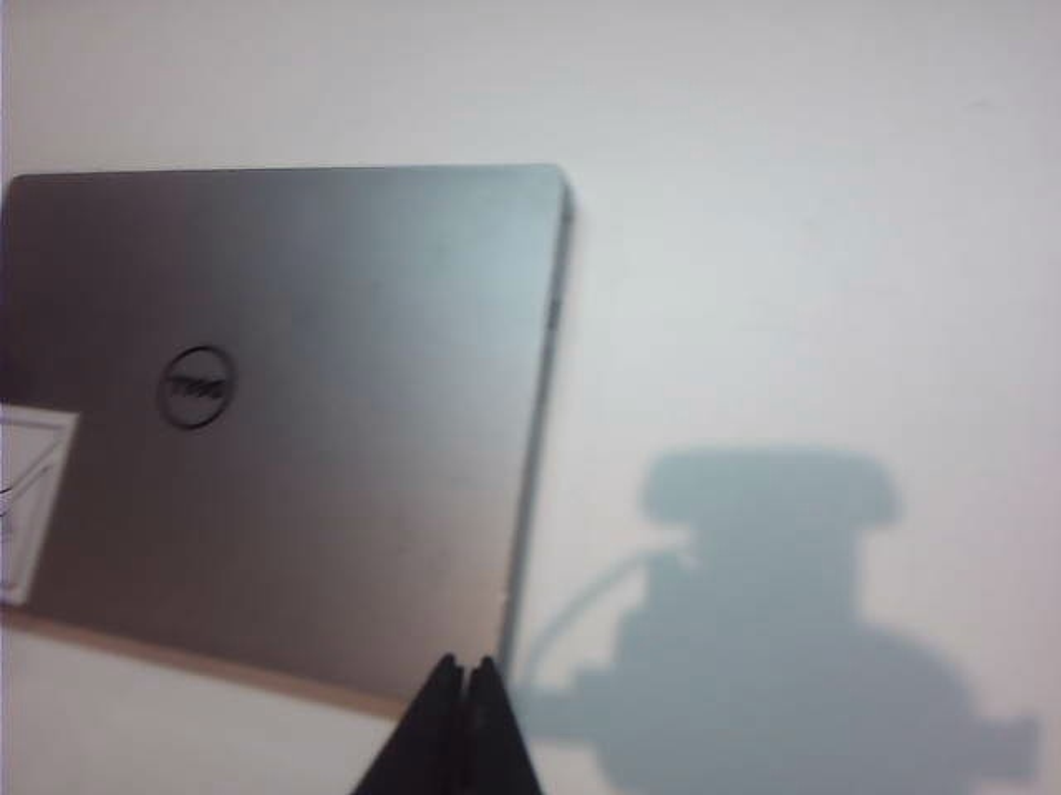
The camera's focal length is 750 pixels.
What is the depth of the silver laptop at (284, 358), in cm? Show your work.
Actual span ≈ 22.7 cm
Endpoints: (284, 171), (284, 671)
Span in pixels = 671 - 171 = 500 px
Depth = focal length · actual span / span in pixels = 750 · 22.7 / 500 = 34.0 cm
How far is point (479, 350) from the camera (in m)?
0.311
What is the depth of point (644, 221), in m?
0.329
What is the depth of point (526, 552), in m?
0.304
